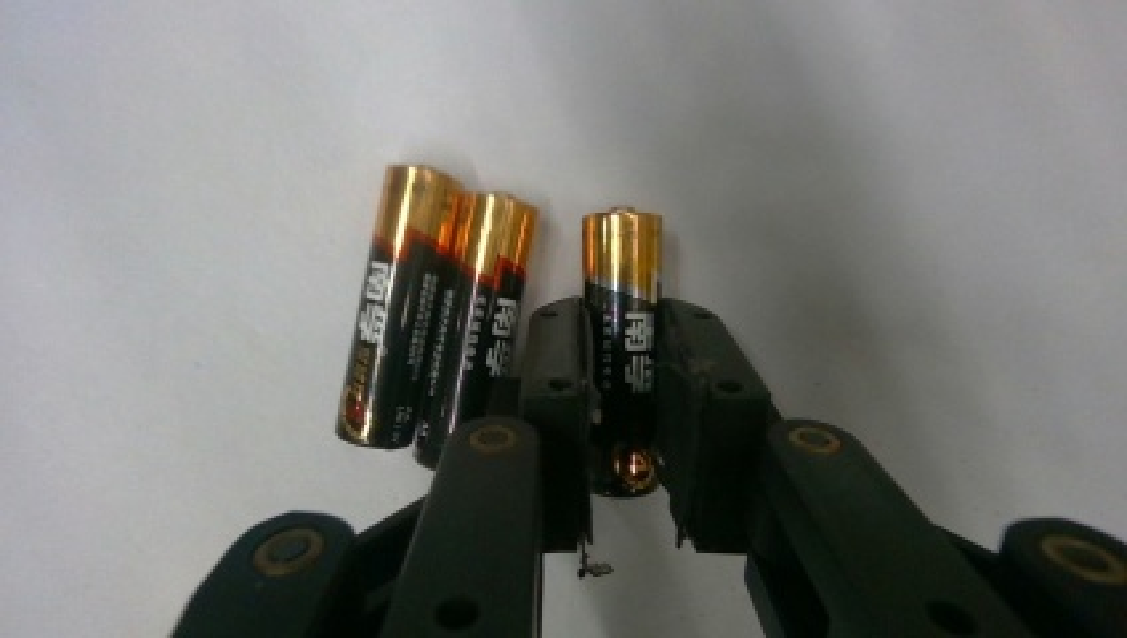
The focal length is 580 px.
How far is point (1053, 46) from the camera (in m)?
0.12
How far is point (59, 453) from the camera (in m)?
0.11
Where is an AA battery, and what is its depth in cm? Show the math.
Position in the image: (620, 232)
Endpoints: (621, 208), (621, 495)
Size in pixels = 495 - 208 = 287 px
Physical size ≈ 4.5 cm
Depth = focal length * physical size / size in pixels = 580 * 4.5 / 287 = 9.1 cm
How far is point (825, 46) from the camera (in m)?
0.12
